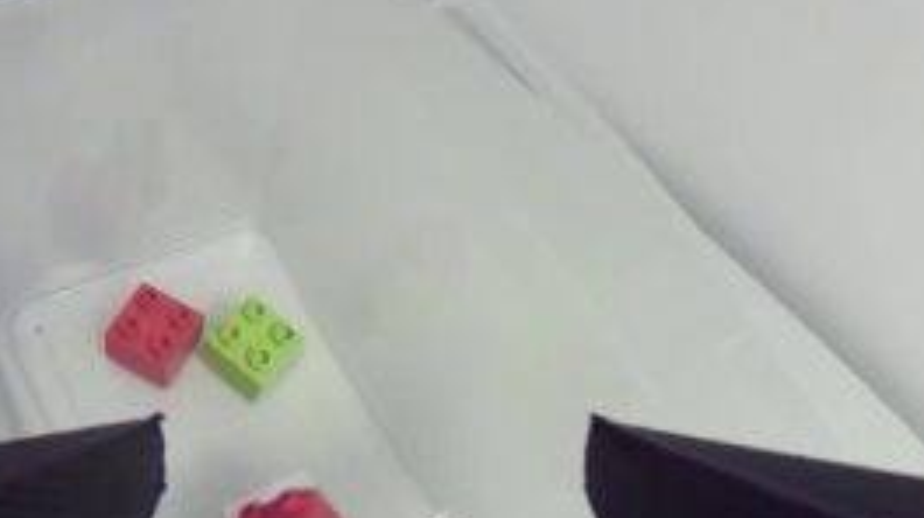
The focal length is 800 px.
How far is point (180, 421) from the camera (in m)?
0.320
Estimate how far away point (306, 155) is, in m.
0.329
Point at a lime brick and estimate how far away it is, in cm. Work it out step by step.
Position in the image: (257, 344)
Edge pixels: (221, 315), (283, 377)
Size in pixels = √((283 - 221)² + (377 - 315)²) = 88 px
Physical size ≈ 3.7 cm
Depth = focal length · physical size / size in pixels = 800 · 3.7 / 88 = 33.6 cm
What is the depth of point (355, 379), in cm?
34.5
